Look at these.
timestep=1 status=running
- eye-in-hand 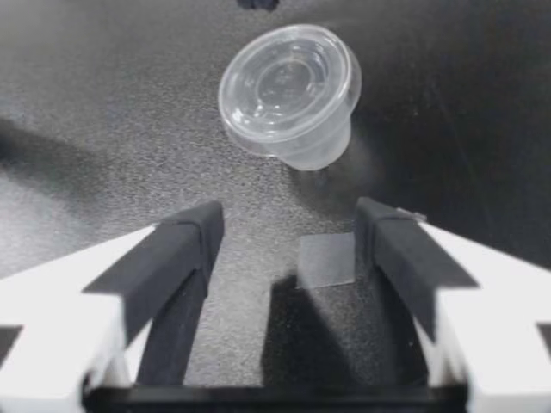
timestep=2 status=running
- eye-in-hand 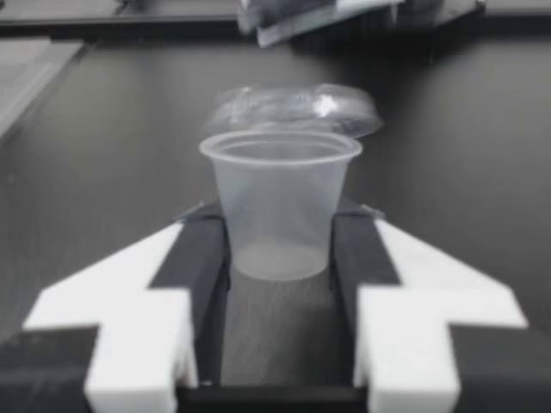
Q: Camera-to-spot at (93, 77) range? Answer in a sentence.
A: I'd say 53.5 centimetres.
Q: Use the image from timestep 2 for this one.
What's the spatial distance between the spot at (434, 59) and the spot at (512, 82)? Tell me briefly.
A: Roughly 8.0 centimetres.
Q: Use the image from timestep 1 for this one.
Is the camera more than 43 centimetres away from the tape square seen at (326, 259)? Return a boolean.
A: false
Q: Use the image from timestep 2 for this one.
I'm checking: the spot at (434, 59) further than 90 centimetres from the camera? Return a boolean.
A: false
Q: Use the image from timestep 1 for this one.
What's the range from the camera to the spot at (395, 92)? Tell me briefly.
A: 19.2 centimetres.
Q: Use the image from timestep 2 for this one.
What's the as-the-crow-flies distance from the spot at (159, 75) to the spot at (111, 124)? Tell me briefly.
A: About 10.0 centimetres apart.
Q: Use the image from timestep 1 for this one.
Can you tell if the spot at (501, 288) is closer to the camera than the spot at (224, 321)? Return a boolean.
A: true
